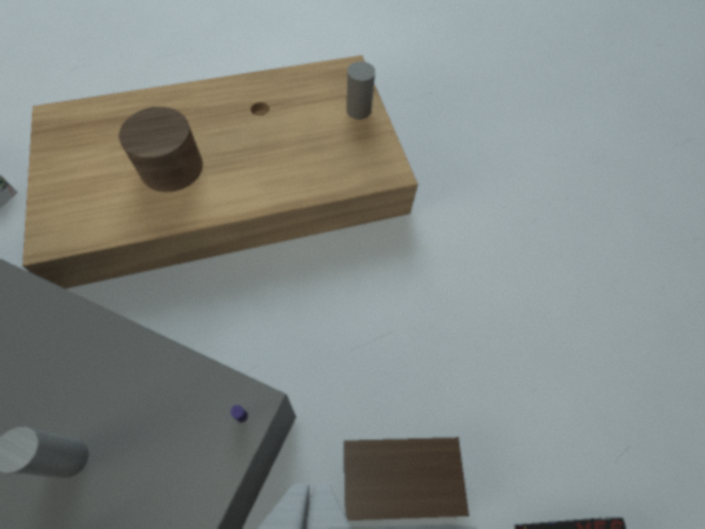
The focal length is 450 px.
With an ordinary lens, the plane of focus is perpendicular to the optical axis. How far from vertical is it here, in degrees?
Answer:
62 degrees
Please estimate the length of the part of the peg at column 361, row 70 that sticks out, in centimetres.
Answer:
2.7 cm
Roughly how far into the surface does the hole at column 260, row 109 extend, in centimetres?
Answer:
0.7 cm
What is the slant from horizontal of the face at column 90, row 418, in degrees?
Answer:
0 degrees
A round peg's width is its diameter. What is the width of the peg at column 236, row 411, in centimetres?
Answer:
0.4 cm
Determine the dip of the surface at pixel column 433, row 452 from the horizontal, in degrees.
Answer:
0 degrees
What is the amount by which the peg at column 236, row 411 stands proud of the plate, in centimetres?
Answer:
1.0 cm
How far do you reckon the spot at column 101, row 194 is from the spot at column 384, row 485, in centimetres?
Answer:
19.5 cm
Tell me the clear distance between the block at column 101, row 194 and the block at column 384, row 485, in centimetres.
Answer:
11.2 cm
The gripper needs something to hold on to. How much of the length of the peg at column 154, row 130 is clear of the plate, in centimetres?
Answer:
2.7 cm
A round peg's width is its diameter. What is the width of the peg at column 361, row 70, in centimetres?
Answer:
1.5 cm
